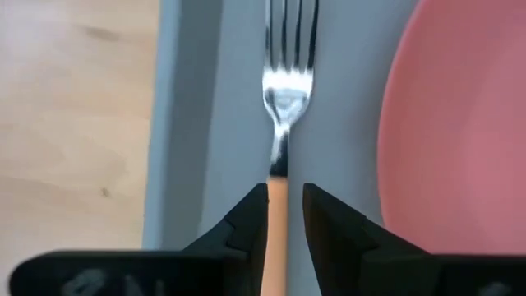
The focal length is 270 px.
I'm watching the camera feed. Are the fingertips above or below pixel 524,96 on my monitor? below
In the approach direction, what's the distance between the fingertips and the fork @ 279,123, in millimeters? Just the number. 28
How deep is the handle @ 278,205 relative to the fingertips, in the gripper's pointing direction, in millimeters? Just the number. 13
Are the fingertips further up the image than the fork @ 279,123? no
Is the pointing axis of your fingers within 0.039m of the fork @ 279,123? yes
